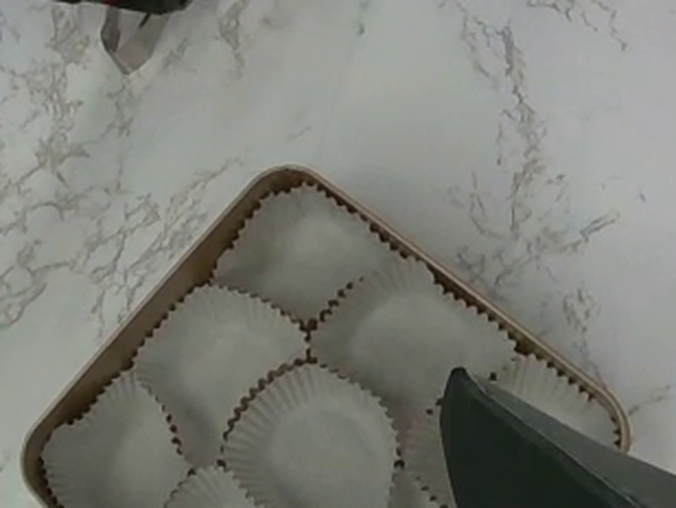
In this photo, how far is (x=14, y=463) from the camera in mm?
408

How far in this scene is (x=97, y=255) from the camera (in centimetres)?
43.9

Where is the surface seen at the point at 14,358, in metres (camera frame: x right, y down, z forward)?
(-0.169, 0.054, 0.427)

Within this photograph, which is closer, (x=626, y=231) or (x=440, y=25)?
(x=626, y=231)

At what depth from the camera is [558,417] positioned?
14.23 inches

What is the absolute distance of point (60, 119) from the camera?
18.59 inches

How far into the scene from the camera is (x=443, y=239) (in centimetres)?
41.2

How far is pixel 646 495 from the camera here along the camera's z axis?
96mm

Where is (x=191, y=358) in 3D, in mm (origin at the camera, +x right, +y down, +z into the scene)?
(-68, 48, 393)

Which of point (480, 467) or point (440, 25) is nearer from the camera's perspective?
point (480, 467)

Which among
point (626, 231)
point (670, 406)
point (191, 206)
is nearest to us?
point (670, 406)

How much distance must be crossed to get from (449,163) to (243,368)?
0.140 meters

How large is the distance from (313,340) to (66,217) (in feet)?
0.537

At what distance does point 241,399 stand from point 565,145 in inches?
7.52

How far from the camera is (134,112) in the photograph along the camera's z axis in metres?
0.464

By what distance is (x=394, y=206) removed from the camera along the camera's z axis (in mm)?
421

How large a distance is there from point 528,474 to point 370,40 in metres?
0.367

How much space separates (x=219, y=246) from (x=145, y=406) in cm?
8.0

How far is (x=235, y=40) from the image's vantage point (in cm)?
46.9

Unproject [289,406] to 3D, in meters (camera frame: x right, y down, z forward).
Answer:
(-0.021, 0.066, 0.373)

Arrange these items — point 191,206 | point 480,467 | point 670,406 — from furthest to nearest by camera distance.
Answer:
point 191,206 > point 670,406 > point 480,467

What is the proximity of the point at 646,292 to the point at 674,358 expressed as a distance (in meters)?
0.030

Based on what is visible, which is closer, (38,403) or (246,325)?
(246,325)
